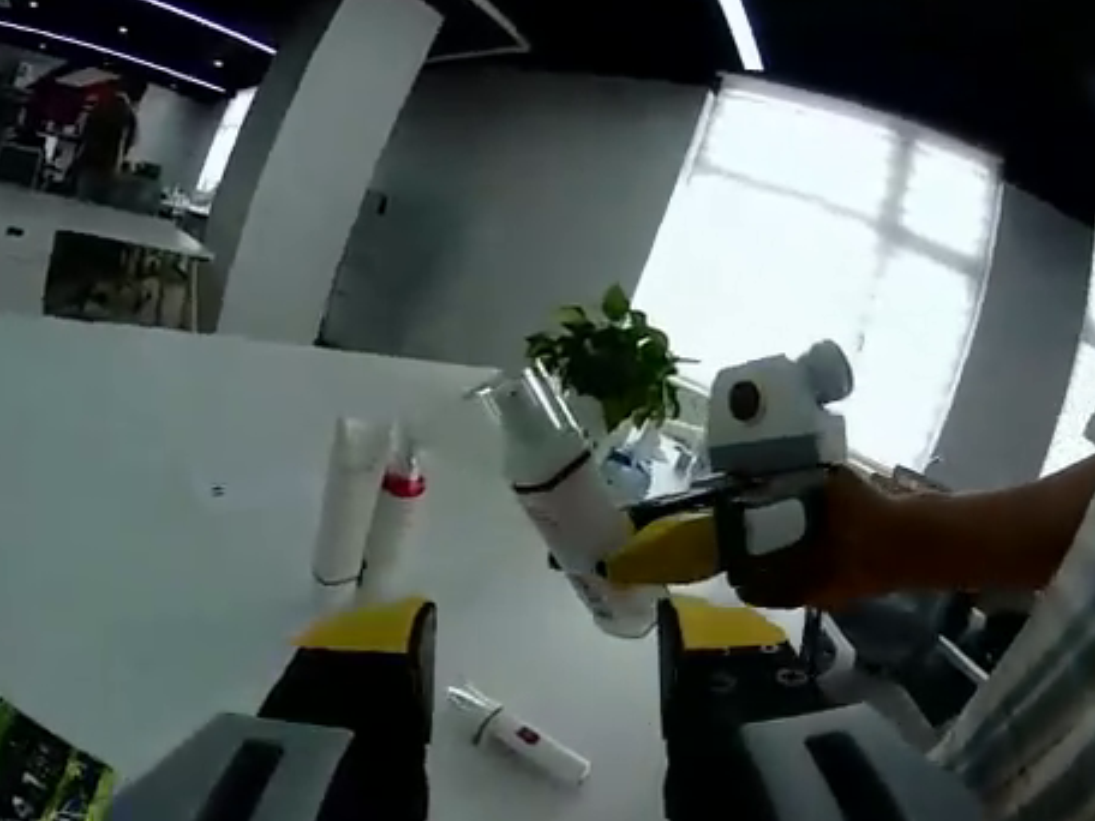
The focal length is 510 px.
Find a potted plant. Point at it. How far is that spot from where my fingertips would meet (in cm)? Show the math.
Where the fingertips would meet: at (529, 566), depth ~ 12.4 cm
Potted plant: at (615, 361), depth ~ 110.0 cm
Forward = object depth - fingertip depth = 110.0 - 12.4 = 97.6 cm
Right of the fingertips ~ 16.9 cm
Down from the fingertips ~ -7.2 cm
Distance = sqrt(forward**2 + right**2 + down**2) = sqrt(97.6**2 + 16.9**2 + (-7.2)**2) = 99.3 cm
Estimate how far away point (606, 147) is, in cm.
280.1
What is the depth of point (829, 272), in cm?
221.5
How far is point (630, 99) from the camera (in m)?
2.744
